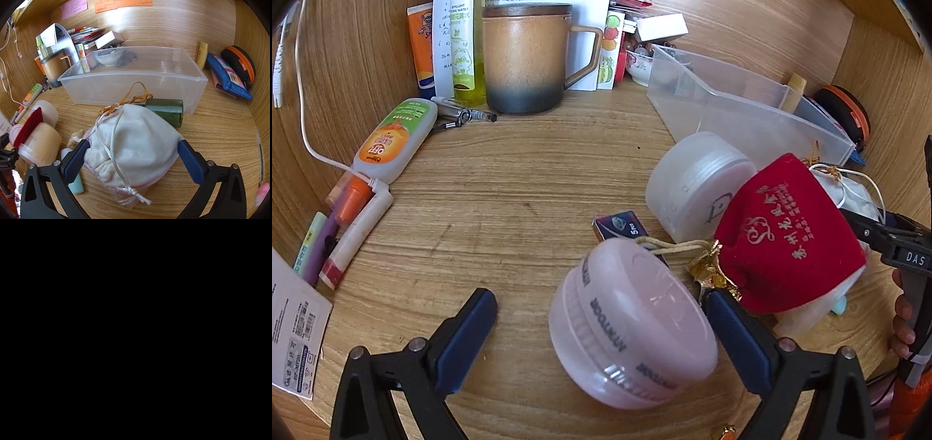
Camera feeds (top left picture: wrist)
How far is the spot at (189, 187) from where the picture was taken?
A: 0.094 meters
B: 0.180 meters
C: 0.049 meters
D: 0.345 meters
A: 0.094 meters
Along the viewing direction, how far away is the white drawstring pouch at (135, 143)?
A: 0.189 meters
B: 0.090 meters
B: 0.090 meters
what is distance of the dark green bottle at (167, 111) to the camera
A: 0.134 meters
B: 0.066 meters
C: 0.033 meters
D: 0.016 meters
A: 0.134 meters
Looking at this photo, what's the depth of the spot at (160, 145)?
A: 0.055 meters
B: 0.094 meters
B: 0.094 meters
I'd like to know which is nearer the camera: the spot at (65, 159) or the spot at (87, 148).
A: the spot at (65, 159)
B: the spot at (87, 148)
A: the spot at (65, 159)
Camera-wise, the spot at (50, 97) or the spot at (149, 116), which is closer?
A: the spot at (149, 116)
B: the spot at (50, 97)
A: the spot at (149, 116)
